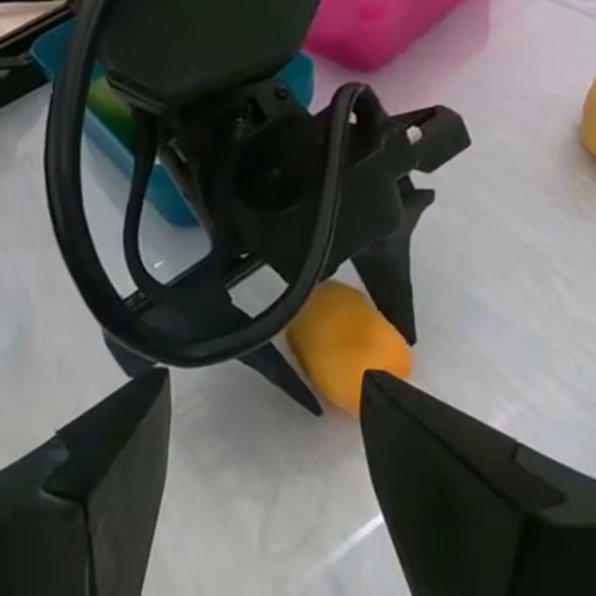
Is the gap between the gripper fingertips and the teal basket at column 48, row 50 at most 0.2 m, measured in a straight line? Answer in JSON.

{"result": false}

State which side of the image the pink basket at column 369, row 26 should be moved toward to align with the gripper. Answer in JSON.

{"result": "left"}

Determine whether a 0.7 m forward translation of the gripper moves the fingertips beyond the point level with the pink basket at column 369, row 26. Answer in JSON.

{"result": true}

